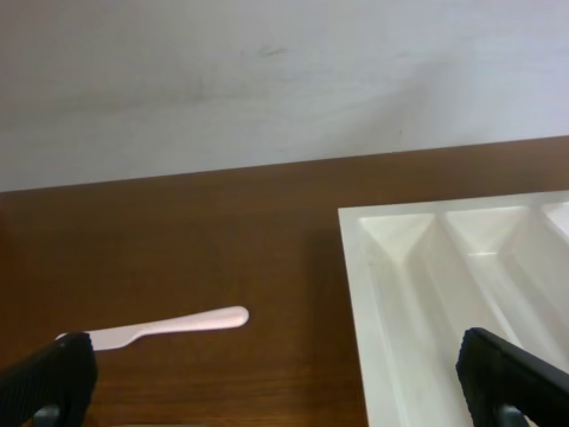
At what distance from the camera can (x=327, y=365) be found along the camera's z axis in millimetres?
281

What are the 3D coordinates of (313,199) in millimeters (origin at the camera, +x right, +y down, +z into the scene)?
(37, -17, 497)

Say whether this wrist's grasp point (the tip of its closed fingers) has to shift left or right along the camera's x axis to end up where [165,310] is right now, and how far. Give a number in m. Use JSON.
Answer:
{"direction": "left", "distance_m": 0.107}

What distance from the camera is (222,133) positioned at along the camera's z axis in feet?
1.922

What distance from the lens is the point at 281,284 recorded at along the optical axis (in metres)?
0.364

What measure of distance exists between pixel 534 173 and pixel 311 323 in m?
0.370

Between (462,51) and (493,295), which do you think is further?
(462,51)

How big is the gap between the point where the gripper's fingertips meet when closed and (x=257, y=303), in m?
0.256

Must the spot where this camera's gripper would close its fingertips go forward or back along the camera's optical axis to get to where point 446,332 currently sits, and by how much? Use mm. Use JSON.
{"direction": "forward", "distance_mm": 201}

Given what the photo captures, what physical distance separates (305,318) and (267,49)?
0.377 meters

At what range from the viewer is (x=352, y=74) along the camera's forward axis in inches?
21.41

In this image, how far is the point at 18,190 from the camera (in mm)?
636

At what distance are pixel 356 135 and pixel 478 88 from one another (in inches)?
7.22

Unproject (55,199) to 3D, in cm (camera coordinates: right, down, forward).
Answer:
(-35.5, -2.1, 58.8)

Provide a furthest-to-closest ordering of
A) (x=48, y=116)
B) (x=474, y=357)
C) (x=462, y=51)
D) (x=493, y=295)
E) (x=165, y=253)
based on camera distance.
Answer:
(x=48, y=116) → (x=462, y=51) → (x=165, y=253) → (x=493, y=295) → (x=474, y=357)

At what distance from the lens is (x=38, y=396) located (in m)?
0.073

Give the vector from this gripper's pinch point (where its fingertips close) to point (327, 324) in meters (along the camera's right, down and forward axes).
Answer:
(0.037, 0.057, 0.221)

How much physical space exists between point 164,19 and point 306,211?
321 millimetres

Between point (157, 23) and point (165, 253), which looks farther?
point (157, 23)

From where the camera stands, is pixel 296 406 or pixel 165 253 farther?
pixel 165 253

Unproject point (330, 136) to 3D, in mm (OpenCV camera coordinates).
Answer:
(69, -117, 589)

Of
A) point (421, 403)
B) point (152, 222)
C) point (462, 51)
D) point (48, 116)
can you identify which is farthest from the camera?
point (48, 116)

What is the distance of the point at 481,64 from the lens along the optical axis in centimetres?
53.7

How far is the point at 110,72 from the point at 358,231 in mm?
432

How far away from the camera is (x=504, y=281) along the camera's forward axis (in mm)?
331

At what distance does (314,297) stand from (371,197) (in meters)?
0.190

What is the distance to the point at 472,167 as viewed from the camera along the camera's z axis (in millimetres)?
525
